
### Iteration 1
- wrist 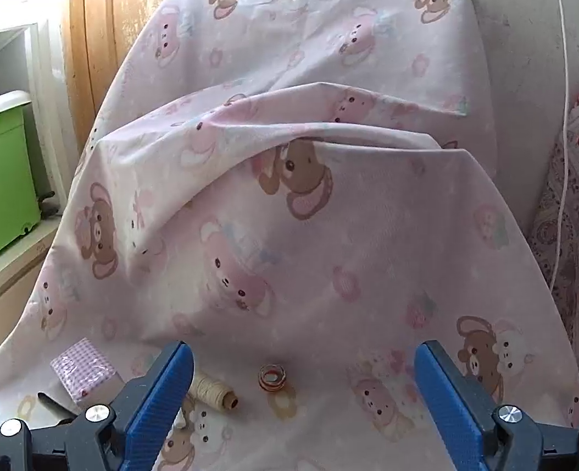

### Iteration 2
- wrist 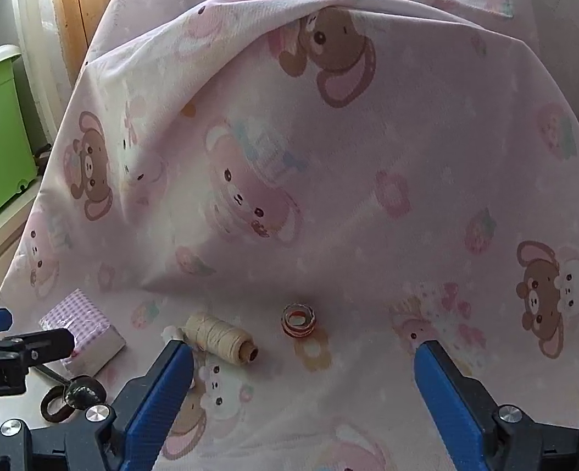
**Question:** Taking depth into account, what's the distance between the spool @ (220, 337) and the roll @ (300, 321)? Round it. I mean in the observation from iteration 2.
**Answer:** Roughly 0.06 m.


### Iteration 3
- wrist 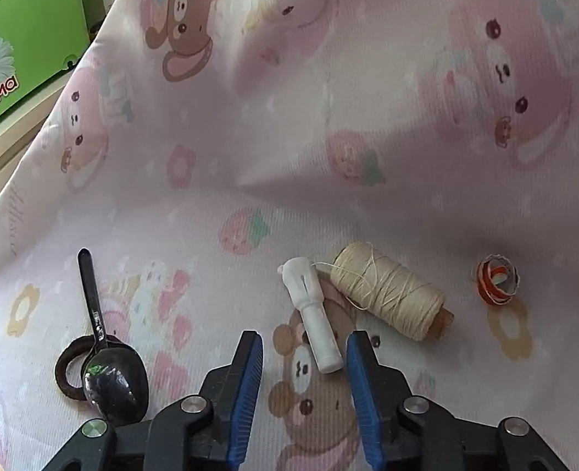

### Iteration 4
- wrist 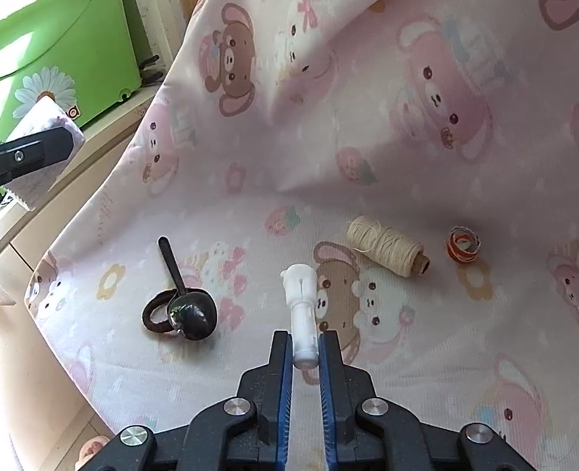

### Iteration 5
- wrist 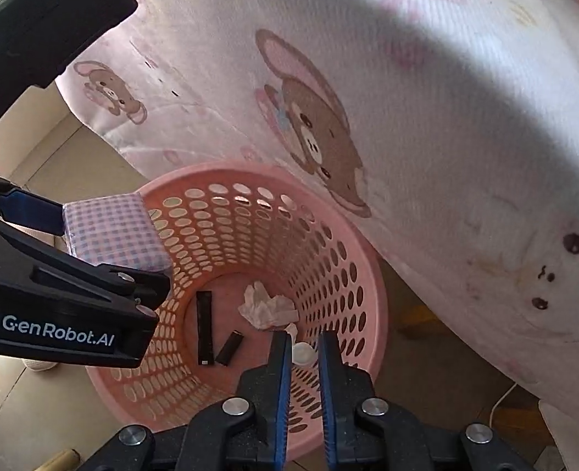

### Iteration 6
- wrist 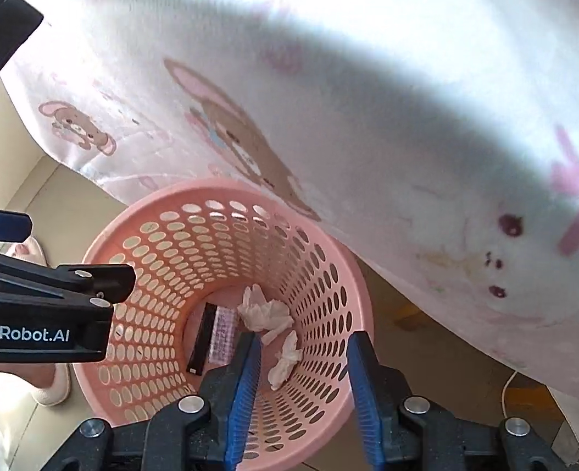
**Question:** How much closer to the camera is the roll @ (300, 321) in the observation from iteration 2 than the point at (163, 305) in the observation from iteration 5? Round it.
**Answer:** 0.15 m.

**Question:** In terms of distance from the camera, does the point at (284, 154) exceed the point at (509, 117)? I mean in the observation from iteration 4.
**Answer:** Yes.

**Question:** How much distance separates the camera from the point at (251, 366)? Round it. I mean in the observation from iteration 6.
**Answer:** Roughly 0.10 m.

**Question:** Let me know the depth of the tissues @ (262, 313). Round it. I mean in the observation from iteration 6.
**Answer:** Roughly 0.44 m.

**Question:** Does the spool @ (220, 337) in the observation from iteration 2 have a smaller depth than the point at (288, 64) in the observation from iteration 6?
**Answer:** No.

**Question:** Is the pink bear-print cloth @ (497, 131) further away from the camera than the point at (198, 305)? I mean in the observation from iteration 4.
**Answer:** No.

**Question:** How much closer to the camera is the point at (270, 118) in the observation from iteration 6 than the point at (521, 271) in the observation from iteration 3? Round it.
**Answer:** 0.06 m.

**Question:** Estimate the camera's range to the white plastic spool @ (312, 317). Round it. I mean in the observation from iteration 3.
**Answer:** Roughly 0.14 m.

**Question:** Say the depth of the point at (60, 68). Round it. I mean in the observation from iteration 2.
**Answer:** Roughly 0.51 m.

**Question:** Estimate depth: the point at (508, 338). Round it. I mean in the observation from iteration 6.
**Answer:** Roughly 0.11 m.

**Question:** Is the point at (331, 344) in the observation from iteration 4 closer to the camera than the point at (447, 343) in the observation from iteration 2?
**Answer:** Yes.

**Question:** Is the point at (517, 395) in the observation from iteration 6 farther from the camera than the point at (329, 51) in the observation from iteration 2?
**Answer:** Yes.

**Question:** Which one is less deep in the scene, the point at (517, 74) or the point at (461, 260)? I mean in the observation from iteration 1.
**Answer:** The point at (461, 260).

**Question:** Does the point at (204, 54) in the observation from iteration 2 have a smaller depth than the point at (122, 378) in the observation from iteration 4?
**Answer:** Yes.

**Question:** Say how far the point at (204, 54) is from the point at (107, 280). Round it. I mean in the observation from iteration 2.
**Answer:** Roughly 0.23 m.

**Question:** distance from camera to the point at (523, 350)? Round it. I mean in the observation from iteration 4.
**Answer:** Roughly 0.15 m.

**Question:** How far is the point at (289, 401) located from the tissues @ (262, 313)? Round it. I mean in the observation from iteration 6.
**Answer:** Roughly 0.14 m.

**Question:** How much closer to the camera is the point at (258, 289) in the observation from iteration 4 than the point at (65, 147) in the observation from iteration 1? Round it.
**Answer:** 0.34 m.

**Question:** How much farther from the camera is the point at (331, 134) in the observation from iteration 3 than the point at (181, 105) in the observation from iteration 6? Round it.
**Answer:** 0.03 m.

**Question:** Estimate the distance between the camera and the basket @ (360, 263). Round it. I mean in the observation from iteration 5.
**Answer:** Roughly 0.27 m.

